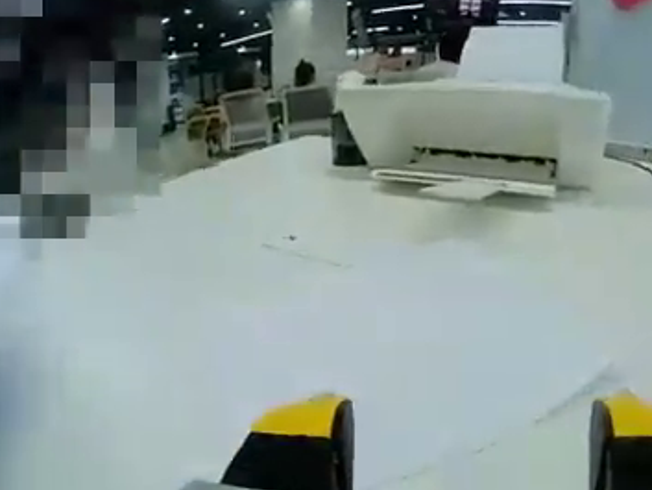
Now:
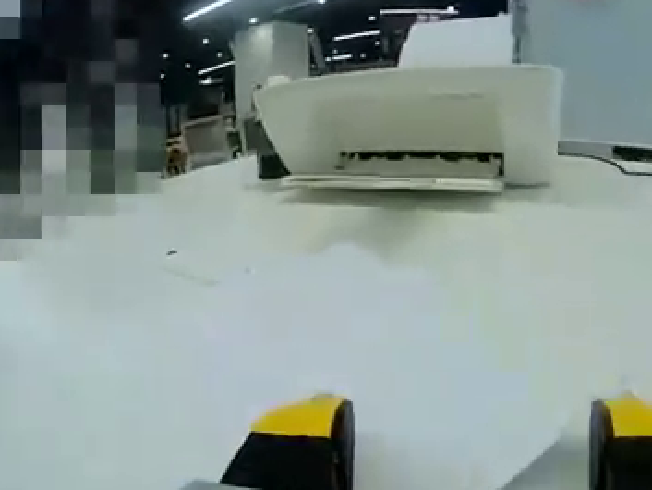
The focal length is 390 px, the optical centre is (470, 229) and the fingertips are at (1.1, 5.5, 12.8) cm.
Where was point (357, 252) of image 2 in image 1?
[425, 246]
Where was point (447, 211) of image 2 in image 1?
[505, 209]
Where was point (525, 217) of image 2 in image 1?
[572, 219]
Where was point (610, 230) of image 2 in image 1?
[642, 236]
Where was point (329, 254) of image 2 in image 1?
[401, 246]
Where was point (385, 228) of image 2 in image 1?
[451, 222]
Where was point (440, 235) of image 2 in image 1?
[498, 232]
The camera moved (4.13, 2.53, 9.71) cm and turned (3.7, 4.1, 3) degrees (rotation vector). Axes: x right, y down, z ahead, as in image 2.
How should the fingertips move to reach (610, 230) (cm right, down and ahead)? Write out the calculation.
In image 1: (642, 236)
Lens distortion: small
Without the rotation = (642, 236) rotated by (-3.7, -4.1, -3) degrees = (611, 253)
Disparity in y = 253 − 230 = 23 px
Pixels from centre = 253 − 229 = 24 px
Depth = (focal length × move down − pixels from centre × move ahead) / disparity = (390 × 2.53 − 24 × 9.71) / 23 = (986.7 − 233.04) / 23 = 753.66 / 23 = 32.8 cm
Right of the camera ≈ 12.3 cm
Down from the camera ≈ 0.1 cm
From the fingertips = (right, down, depth) − fingertips = (12.3, 0.1, 32.8) − (1.1, 5.5, 12.8) = (11.2, -5.4, 20.0) cm
Between the fingers? no
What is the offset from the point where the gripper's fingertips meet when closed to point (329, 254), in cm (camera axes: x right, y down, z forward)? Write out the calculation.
In image 1: (401, 246)
Lens distortion: too large to triangulate
Estimated depth ≈ 27.6 cm
Right of the camera ≈ -10.5 cm
Down from the camera ≈ 1.8 cm
From the fingertips = (right, down, depth) − fingertips = (-10.5, 1.8, 27.6) − (1.1, 5.5, 12.8) = (-11.6, -3.7, 14.8) cm
Between the fingers? no
